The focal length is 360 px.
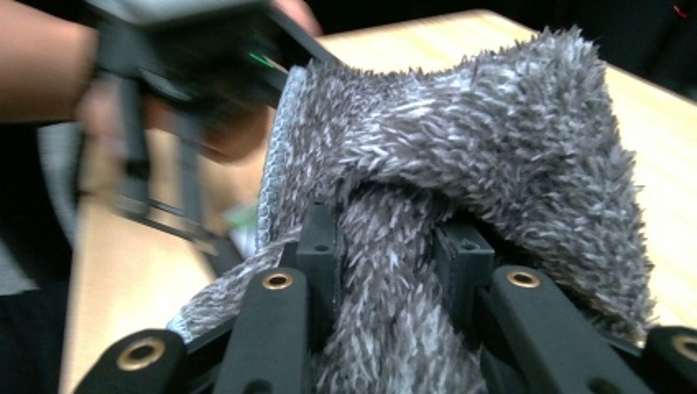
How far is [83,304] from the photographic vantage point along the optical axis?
216mm

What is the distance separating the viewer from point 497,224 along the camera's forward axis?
82mm

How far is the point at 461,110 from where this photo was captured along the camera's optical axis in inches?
3.19

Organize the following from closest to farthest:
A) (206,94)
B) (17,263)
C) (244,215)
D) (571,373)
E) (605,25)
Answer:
(571,373), (206,94), (244,215), (17,263), (605,25)

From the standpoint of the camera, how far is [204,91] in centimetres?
15.7

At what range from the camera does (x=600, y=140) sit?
81 millimetres

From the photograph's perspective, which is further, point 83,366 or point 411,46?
point 411,46

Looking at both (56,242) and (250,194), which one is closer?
(250,194)

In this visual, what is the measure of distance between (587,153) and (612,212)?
1.5cm

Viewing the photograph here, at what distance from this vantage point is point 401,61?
452 mm

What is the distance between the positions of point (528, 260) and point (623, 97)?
423mm

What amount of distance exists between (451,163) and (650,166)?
0.337 metres

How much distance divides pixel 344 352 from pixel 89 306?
0.214 meters

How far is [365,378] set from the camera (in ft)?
0.233

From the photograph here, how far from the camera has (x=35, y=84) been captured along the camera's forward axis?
0.787 feet

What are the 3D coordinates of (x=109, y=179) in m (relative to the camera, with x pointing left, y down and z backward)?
(0.197, -0.014, -0.294)

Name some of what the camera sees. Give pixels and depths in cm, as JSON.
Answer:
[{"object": "grey cloth", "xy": [459, 140], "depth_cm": 7.9}]

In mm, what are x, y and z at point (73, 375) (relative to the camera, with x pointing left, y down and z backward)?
(145, 95, -188)
